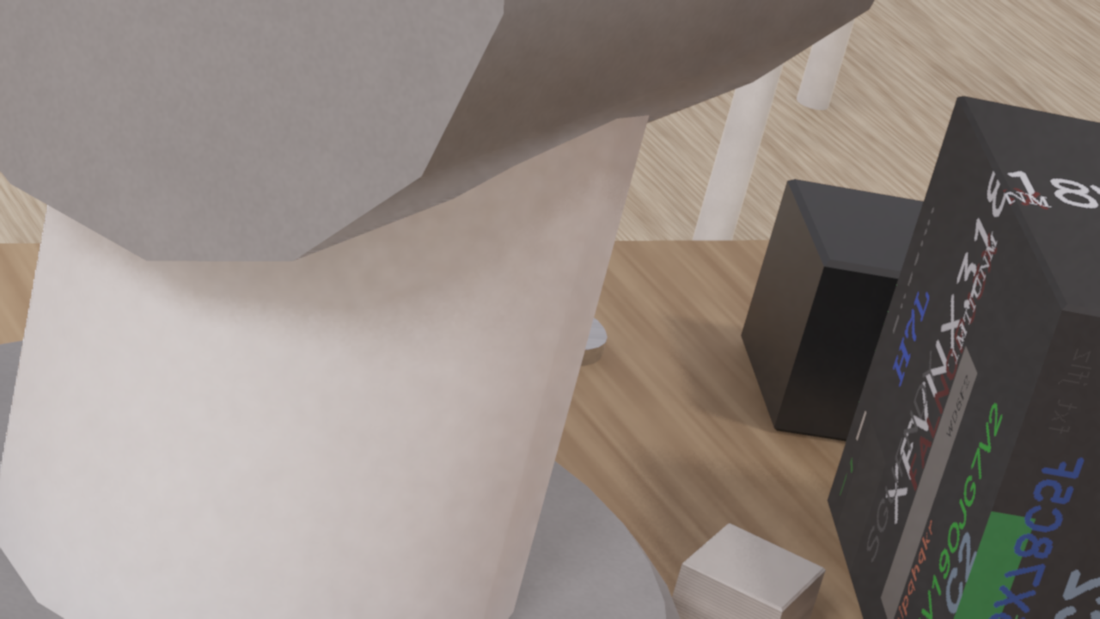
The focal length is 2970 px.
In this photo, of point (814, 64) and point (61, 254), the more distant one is point (814, 64).
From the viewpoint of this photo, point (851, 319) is 568 millimeters away.
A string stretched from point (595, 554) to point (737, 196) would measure 1706 millimeters.
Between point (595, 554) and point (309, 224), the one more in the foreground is point (309, 224).
